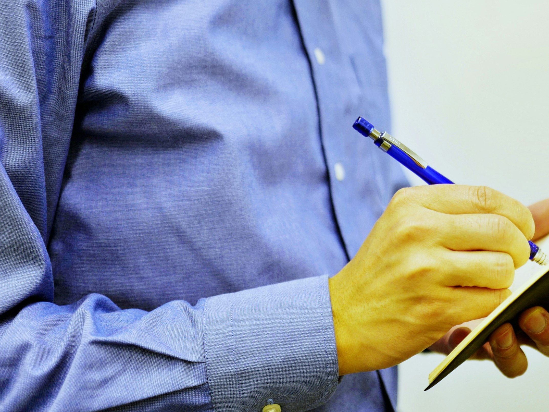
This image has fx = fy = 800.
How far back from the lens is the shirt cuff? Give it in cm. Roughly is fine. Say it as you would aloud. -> thirty-nine centimetres
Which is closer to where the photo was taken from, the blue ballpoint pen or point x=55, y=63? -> point x=55, y=63
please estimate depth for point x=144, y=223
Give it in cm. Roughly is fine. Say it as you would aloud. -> forty-three centimetres
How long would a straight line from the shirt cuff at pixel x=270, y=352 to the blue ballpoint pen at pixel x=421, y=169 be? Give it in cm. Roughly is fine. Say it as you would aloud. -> fifteen centimetres
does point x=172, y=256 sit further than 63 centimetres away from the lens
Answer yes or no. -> no
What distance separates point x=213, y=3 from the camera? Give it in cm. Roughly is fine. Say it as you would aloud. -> forty-six centimetres
